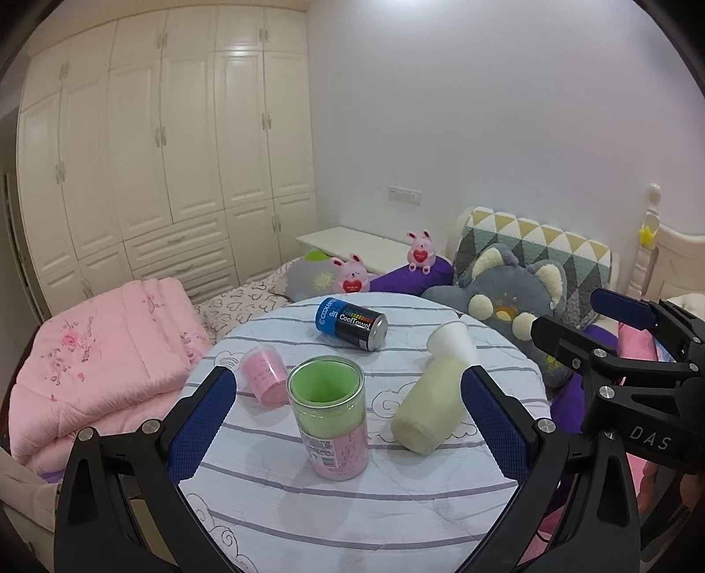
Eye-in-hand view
**I'm trying to figure out if the point at x=255, y=66 or the point at x=502, y=293 is closer to the camera. Which?**
point at x=502, y=293

**How much is the distance from the point at x=502, y=293 to the point at x=355, y=242? [centimetres] Number only.**
105

**how far away is the point at x=402, y=319 from the camera in this shot
[centimetres] Number only.**
51

**What distance is there between the point at x=285, y=75 and the point at x=255, y=66? [centimetres] Number only.**
26

